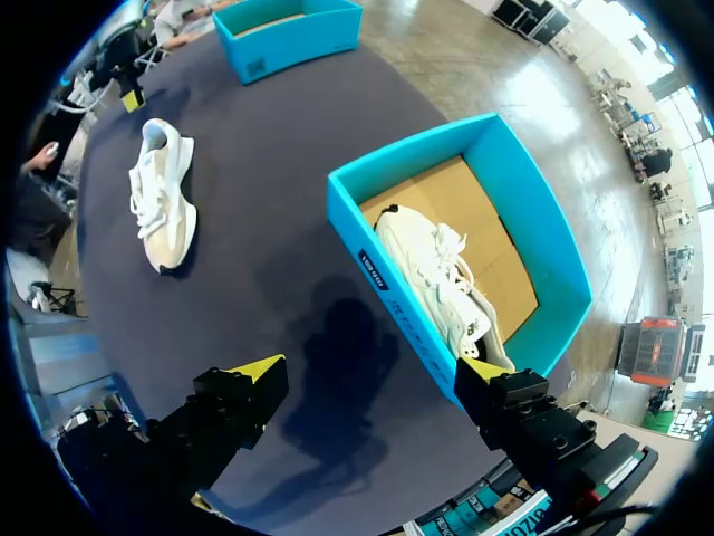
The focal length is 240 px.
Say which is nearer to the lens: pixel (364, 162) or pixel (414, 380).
Pixel (364, 162).
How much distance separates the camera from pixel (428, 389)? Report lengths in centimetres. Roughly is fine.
36 cm.
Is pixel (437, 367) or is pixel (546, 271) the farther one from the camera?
Pixel (546, 271).
